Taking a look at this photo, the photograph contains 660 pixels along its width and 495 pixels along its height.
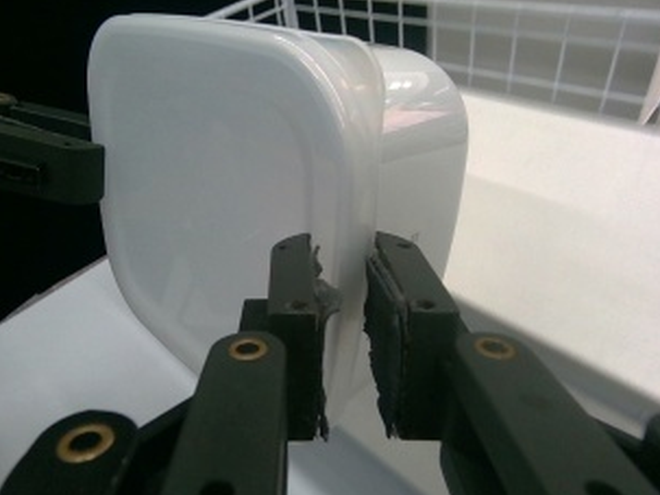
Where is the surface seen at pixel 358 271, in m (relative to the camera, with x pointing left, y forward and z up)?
(-0.006, 0.109, -0.005)

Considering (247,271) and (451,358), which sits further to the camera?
(247,271)

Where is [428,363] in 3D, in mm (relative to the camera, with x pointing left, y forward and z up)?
(-15, 76, -18)

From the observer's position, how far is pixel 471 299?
0.173 m

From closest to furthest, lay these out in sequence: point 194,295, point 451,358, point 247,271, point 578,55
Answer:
point 451,358 → point 247,271 → point 194,295 → point 578,55

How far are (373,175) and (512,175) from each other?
14.8 cm

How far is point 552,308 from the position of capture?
0.166 m

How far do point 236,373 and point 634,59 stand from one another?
1733 mm

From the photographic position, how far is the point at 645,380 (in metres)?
0.143

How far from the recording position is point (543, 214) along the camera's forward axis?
0.202m

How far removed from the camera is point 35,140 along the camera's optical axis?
0.155 meters

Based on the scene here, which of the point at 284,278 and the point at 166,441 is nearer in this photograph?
the point at 166,441

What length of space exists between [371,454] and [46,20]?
106.6cm

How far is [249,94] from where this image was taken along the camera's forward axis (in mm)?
120

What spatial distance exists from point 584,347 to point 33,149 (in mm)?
192

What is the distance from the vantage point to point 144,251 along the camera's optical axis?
0.632 ft

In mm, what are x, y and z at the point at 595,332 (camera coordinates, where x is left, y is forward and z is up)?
(-85, 157, -27)

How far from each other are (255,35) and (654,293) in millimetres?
154

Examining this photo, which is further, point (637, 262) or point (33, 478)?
point (637, 262)

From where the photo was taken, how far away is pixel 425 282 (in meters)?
0.084

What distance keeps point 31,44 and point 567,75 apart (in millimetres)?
1525

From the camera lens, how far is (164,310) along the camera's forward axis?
196 millimetres

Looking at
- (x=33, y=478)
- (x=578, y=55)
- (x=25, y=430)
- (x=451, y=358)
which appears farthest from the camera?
(x=578, y=55)
